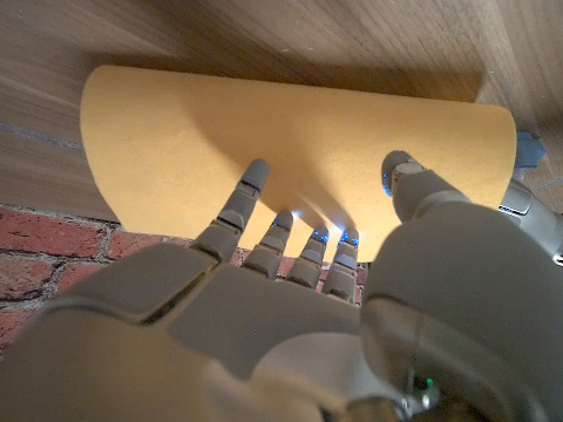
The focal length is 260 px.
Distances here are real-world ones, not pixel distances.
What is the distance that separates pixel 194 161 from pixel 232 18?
0.090 m

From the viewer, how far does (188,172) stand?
0.551 ft

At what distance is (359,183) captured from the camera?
145 mm

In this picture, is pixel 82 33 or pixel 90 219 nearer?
pixel 82 33

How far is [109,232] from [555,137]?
0.722 m

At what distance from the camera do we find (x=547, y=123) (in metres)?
0.245

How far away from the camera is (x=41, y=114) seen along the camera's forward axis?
27.6 cm

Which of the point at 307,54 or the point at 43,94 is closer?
the point at 307,54

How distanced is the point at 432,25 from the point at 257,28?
11.8cm

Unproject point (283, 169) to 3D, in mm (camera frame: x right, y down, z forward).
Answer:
(2, -23, 158)

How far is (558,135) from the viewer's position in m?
0.261

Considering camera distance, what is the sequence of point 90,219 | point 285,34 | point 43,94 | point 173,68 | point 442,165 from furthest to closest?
point 90,219
point 43,94
point 173,68
point 285,34
point 442,165

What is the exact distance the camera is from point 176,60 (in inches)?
8.26

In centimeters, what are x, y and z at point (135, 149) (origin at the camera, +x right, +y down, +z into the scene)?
(-8.5, -3.4, 17.1)

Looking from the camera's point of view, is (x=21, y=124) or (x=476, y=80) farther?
(x=21, y=124)

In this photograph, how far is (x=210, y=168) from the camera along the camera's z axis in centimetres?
16.6

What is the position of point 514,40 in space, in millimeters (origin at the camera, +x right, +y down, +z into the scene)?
(169, -115, 171)

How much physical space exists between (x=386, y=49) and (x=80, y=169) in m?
0.383

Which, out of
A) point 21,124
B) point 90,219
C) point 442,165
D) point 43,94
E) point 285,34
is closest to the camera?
point 442,165

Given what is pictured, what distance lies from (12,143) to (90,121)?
0.752 ft

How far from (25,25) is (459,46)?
29.1cm

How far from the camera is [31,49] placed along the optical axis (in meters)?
0.213

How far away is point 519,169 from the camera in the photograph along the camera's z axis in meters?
0.256
